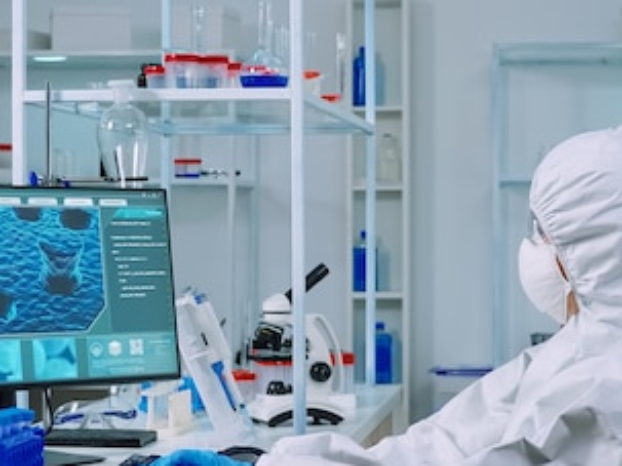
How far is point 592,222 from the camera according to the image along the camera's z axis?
1999mm

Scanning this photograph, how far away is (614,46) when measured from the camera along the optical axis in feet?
16.6

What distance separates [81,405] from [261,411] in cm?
46

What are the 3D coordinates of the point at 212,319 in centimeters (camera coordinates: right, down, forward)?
(-18, 16, 272)

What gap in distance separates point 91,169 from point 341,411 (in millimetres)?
2598

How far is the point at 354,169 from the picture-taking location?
5.46m

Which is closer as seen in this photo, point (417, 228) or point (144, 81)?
point (144, 81)

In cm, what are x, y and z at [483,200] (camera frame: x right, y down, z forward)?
(65, -12, 555)

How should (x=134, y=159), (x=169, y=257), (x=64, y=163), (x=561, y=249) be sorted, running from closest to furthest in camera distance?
1. (x=561, y=249)
2. (x=169, y=257)
3. (x=134, y=159)
4. (x=64, y=163)

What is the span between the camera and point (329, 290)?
220 inches

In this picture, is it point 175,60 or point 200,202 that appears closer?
point 175,60

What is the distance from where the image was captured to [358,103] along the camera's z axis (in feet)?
17.5

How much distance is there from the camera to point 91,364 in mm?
2394

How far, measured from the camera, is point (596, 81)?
18.0 feet

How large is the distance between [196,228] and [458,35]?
1235mm

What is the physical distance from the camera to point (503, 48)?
5.18 m

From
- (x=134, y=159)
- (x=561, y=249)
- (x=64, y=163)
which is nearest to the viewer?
(x=561, y=249)

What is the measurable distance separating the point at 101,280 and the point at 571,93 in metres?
3.39

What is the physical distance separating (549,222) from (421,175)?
354cm

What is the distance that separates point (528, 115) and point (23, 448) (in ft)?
12.4

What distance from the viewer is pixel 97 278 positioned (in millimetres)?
2419

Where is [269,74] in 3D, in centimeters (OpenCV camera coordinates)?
(-8, -30, 275)

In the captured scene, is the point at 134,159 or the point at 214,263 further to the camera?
the point at 214,263
